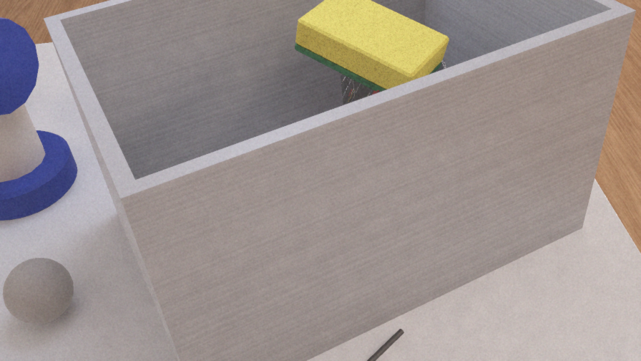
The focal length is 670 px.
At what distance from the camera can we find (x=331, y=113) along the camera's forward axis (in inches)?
16.21

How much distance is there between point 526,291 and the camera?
572 millimetres

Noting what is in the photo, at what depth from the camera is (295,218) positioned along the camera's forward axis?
438 mm

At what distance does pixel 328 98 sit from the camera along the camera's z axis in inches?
28.35

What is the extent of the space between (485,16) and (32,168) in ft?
1.586

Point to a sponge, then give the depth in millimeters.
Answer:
(370, 43), 535 millimeters

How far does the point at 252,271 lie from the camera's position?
0.447 metres

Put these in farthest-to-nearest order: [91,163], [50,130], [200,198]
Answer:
[50,130] > [91,163] > [200,198]

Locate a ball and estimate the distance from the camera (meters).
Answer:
(38, 291), 0.552 meters

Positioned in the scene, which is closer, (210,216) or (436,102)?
(210,216)

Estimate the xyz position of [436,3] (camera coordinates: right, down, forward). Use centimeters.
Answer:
(12.0, -18.2, 68.9)

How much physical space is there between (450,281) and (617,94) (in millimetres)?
1753

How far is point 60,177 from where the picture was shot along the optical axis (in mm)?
703

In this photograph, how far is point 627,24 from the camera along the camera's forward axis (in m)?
0.485

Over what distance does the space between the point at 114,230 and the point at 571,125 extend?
441mm

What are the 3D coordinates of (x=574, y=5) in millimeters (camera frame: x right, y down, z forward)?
(197, -136, 516)

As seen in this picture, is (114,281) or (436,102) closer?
(436,102)

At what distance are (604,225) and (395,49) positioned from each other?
26.8cm

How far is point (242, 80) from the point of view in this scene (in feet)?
2.154
